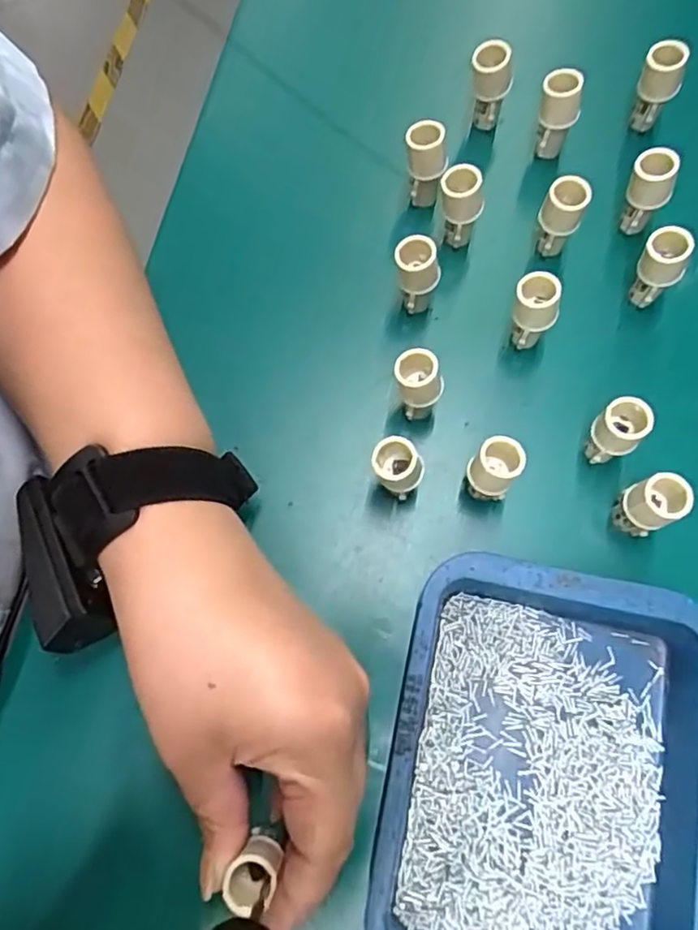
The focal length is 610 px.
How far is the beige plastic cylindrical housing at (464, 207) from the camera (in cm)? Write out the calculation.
Opposite edges: (461, 163), (461, 249)
True size ≈ 4.2 cm
Size in pixels = 249 - 163 = 86 px
Depth = focal length · true size / size in pixels = 610 · 4.2 / 86 = 29.8 cm
